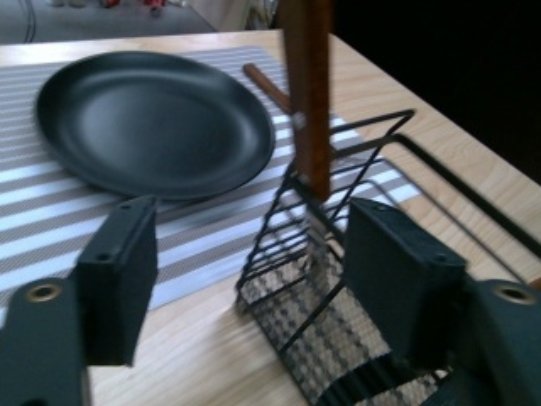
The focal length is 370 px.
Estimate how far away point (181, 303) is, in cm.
24.2
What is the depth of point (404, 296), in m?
0.07
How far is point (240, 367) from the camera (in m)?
0.22
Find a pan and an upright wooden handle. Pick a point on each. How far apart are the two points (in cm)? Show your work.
Pan: pixel (156, 119), depth ≈ 35.2 cm
Upright wooden handle: pixel (308, 83), depth ≈ 14.5 cm
Difference across the image ≈ 10.2 cm
Depth difference = 35.2 - 14.5 = 20.7 cm
Distance = √(difference across the image² + depth difference²) = √(10.2² + 20.7²) = 23.1 cm
